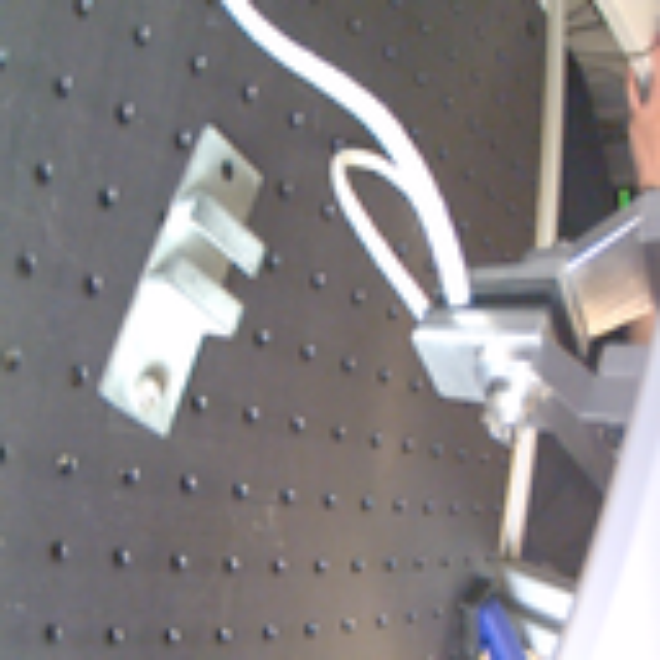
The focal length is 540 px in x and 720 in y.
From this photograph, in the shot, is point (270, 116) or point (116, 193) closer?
point (116, 193)

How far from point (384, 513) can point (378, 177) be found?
130mm

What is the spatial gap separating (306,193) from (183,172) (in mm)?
60

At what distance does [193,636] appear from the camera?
21.1cm

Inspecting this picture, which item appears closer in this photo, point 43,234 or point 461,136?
point 43,234

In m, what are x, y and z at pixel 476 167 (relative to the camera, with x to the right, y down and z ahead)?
(0.094, -0.075, 0.320)

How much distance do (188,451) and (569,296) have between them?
15.0cm

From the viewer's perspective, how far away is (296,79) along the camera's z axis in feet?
0.77

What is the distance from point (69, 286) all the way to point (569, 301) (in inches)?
6.24

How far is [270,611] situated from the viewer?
0.772 feet

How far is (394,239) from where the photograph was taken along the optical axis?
275mm

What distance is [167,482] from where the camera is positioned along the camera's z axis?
20.3 cm

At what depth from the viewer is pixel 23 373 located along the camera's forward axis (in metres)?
0.17

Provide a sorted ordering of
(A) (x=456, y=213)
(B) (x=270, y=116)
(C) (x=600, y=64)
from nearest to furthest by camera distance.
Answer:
(B) (x=270, y=116), (A) (x=456, y=213), (C) (x=600, y=64)

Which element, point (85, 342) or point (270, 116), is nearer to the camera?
point (85, 342)

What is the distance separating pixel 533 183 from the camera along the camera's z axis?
365mm

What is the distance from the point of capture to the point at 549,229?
38.6cm

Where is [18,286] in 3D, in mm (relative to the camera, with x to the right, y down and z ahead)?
(-105, -11, 165)

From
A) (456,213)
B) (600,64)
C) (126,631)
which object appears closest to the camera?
(126,631)

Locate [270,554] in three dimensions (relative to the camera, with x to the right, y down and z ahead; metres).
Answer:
(-0.024, 0.076, 0.234)

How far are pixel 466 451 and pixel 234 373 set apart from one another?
166 millimetres

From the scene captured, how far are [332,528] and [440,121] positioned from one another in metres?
0.18

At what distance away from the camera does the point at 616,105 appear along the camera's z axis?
171.3 cm
